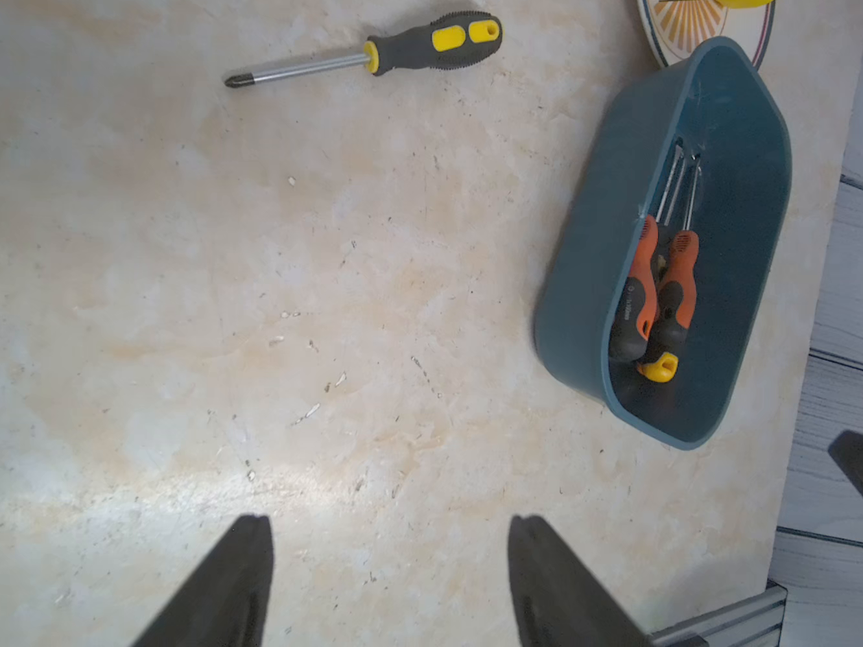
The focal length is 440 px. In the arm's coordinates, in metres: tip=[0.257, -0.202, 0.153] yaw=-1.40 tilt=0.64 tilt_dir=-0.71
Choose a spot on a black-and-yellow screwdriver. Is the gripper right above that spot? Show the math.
Black-and-yellow screwdriver: pixel (460, 37)
Spot straight below the gripper: (234, 367)
Error right in the picture ≈ 0.115 m
Error up in the picture ≈ 0.160 m
Picture right, in the arm's axes = (cos(yaw), sin(yaw)) = (cos(-1.40), sin(-1.40)) = (0.170, -0.985)
Picture up, in the arm's axes = (-sin(yaw), cos(yaw)) = (0.985, 0.170)
Move = error right * picture right + error up * picture up = 0.115 * (0.170, -0.985) + 0.160 * (0.985, 0.170) = (0.177, -0.086) m
Target = tip + move = (0.257, -0.202) + (0.177, -0.086) = (0.434, -0.288) m
Length of the move = sqrt(0.177^2 + (-0.086)^2) = 0.197 m
Lined up (within 0.02 m)? 0.197 >= 0.02, so no
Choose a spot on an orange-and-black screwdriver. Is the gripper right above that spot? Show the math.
Orange-and-black screwdriver: pixel (675, 294)
Spot straight below the gripper: (234, 367)
Error right in the picture ≈ 0.291 m
Error up in the picture ≈ 0.024 m
Picture right, in the arm's axes = (cos(yaw), sin(yaw)) = (cos(-1.40), sin(-1.40)) = (0.170, -0.985)
Picture up, in the arm's axes = (-sin(yaw), cos(yaw)) = (0.985, 0.170)
Move = error right * picture right + error up * picture up = 0.291 * (0.170, -0.985) + 0.024 * (0.985, 0.170) = (0.073, -0.283) m
Target = tip + move = (0.257, -0.202) + (0.073, -0.283) = (0.330, -0.485) m
Length of the move = sqrt(0.073^2 + (-0.283)^2) = 0.292 m
Lined up (within 0.02 m)? 0.292 >= 0.02, so no
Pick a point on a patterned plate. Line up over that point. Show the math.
Patterned plate: pixel (684, 16)
Spot straight below the gripper: (234, 367)
Error right in the picture ≈ 0.352 m
Error up in the picture ≈ 0.228 m
Picture right, in the arm's axes = (cos(yaw), sin(yaw)) = (cos(-1.40), sin(-1.40)) = (0.170, -0.985)
Picture up, in the arm's axes = (-sin(yaw), cos(yaw)) = (0.985, 0.170)
Move = error right * picture right + error up * picture up = 0.352 * (0.170, -0.985) + 0.228 * (0.985, 0.170) = (0.284, -0.308) m
Target = tip + move = (0.257, -0.202) + (0.284, -0.308) = (0.541, -0.510) m
Length of the move = sqrt(0.284^2 + (-0.308)^2) = 0.419 m
Lined up before moving (within 0.02 m)? 0.419 >= 0.02, so no
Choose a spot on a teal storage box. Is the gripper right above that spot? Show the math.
Teal storage box: pixel (706, 105)
Spot straight below the gripper: (234, 367)
Error right in the picture ≈ 0.340 m
Error up in the picture ≈ 0.155 m
Picture right, in the arm's axes = (cos(yaw), sin(yaw)) = (cos(-1.40), sin(-1.40)) = (0.170, -0.985)
Picture up, in the arm's axes = (-sin(yaw), cos(yaw)) = (0.985, 0.170)
Move = error right * picture right + error up * picture up = 0.340 * (0.170, -0.985) + 0.155 * (0.985, 0.170) = (0.210, -0.309) m
Target = tip + move = (0.257, -0.202) + (0.210, -0.309) = (0.467, -0.511) m
Length of the move = sqrt(0.210^2 + (-0.309)^2) = 0.374 m
Lined up (within 0.02 m)? 0.374 >= 0.02, so no
